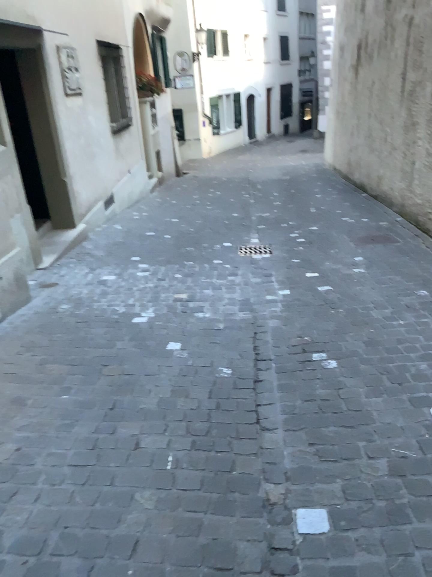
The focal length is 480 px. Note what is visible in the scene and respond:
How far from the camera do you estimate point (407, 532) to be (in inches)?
59.8

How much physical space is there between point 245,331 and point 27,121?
333cm

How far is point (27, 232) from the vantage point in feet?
12.1

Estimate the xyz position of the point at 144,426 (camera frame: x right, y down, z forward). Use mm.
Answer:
(-320, 648, 2156)

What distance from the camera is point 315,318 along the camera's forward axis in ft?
10.7

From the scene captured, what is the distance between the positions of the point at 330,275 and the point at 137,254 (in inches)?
75.6

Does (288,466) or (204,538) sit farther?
(288,466)

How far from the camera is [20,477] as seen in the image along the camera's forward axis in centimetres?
184

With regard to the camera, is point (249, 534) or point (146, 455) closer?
point (249, 534)

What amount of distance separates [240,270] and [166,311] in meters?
1.04

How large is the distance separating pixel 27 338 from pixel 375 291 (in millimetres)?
2601

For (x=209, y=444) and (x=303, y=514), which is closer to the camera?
(x=303, y=514)

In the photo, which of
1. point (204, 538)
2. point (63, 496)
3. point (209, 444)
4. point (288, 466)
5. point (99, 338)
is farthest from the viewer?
point (99, 338)

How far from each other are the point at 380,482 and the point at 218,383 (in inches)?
39.6

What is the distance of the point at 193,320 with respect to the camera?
3.36 meters

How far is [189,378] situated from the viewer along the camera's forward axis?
2.58 m

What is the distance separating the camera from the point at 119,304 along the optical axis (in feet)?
12.2

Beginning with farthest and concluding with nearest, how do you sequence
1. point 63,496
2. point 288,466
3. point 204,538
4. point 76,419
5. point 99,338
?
1. point 99,338
2. point 76,419
3. point 288,466
4. point 63,496
5. point 204,538

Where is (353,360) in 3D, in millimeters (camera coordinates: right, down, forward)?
(765, 433, 2645)

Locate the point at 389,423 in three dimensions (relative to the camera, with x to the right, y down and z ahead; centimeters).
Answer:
(75, 61, 206)

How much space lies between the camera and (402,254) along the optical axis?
4859 millimetres

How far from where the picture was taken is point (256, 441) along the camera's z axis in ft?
6.67

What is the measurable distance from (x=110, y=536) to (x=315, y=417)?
1028 millimetres
